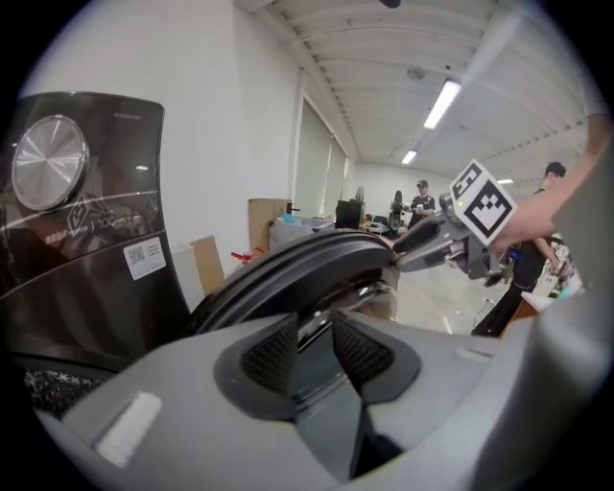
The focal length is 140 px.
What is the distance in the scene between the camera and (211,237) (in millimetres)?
813

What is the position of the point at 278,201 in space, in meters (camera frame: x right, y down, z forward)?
(-0.279, -0.413, 1.334)

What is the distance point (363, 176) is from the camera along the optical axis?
456.6 cm

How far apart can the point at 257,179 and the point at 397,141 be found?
12.275ft

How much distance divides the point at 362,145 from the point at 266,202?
3.98 meters

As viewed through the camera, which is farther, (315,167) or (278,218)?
(315,167)

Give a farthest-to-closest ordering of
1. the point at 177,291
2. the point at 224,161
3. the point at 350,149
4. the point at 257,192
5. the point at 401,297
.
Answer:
the point at 350,149 > the point at 401,297 > the point at 257,192 > the point at 224,161 > the point at 177,291

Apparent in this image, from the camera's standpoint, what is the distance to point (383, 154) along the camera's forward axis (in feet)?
12.73

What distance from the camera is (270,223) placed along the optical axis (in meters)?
1.28

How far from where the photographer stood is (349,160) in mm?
4112

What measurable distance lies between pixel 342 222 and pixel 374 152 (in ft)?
11.50

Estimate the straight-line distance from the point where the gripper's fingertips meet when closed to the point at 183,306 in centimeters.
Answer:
16.1

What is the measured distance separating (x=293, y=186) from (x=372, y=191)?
409.5cm

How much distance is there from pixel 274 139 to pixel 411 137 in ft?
10.71

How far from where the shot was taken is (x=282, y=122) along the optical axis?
3.675 feet

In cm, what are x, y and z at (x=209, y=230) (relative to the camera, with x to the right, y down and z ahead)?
(-62.0, -9.0, 80.8)

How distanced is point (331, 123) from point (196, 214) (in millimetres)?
2888

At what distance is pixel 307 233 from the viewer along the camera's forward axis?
1104 millimetres

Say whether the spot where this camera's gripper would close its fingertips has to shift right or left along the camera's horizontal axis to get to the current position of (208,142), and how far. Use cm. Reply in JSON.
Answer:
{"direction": "left", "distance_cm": 58.6}

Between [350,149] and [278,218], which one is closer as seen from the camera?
[278,218]

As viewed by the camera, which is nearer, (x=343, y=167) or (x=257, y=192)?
(x=257, y=192)

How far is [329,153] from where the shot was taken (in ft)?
9.12

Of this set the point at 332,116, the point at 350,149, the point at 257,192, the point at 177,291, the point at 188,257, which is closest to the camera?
the point at 177,291

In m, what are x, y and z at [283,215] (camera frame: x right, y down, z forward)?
(-0.225, -0.274, 1.308)

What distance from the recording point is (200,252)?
73.5 centimetres

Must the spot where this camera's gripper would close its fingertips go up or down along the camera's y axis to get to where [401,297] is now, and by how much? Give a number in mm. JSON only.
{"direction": "down", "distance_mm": 587}

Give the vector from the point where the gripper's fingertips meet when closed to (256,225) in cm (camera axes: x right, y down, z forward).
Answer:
(-43.8, -21.4, 105.9)
